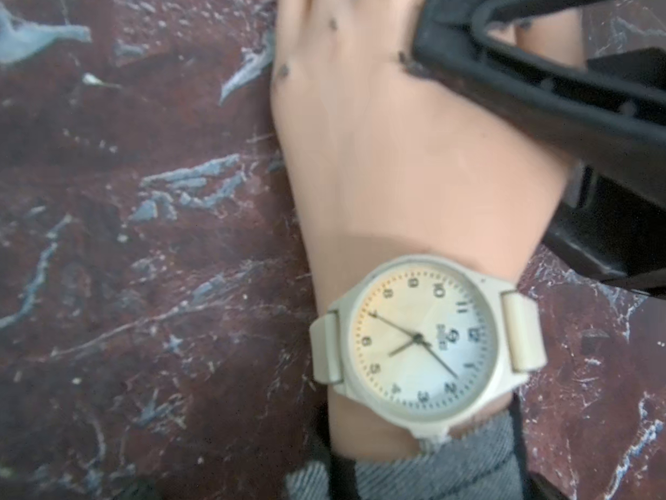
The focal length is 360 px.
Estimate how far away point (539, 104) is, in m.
0.076
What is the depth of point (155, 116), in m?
0.107
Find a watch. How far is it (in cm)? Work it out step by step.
Location: (429, 341)
Edges: (358, 401), (505, 281)
Size in pixels = √((505 − 358)² + (401 − 281)²) = 190 px
Real size ≈ 4.0 cm
Depth = focal length × real size / size in pixels = 360 × 4.0 / 190 = 7.6 cm
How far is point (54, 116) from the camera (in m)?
0.098
